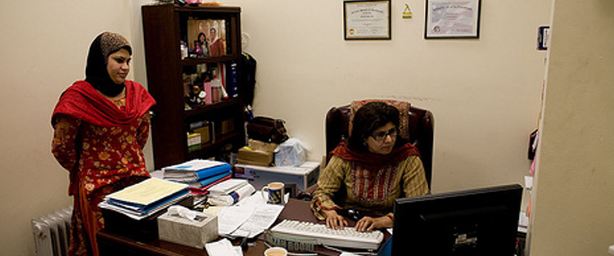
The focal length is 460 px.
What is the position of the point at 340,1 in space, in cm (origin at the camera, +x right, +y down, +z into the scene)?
(26, -97, 354)

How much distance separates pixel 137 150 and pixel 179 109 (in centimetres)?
76

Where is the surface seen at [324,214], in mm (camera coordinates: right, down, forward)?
(77, 383, 2048)

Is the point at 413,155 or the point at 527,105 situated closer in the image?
the point at 413,155

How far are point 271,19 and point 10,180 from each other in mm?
2215

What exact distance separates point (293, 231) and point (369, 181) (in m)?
0.61

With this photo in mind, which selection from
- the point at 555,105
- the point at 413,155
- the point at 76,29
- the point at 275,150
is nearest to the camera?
the point at 555,105

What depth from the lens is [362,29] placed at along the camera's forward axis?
3.51 metres

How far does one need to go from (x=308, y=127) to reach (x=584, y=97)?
2754mm

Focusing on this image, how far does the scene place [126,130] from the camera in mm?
2455

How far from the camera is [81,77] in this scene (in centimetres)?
288

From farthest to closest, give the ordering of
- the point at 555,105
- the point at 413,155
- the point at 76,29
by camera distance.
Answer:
the point at 76,29 → the point at 413,155 → the point at 555,105

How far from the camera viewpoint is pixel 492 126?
324cm

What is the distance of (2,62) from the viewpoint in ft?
8.04

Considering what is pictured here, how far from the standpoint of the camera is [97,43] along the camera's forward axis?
92.0 inches

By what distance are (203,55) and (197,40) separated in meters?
0.12

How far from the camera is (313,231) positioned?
1.83 meters

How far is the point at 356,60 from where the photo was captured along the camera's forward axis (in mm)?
3593

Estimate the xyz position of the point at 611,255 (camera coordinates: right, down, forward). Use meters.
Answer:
(0.85, 0.36, 1.31)

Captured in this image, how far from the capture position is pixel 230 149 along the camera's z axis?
4027 millimetres

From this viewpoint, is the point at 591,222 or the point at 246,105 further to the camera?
the point at 246,105

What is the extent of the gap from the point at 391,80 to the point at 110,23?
2013 mm

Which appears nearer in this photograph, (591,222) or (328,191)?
(591,222)
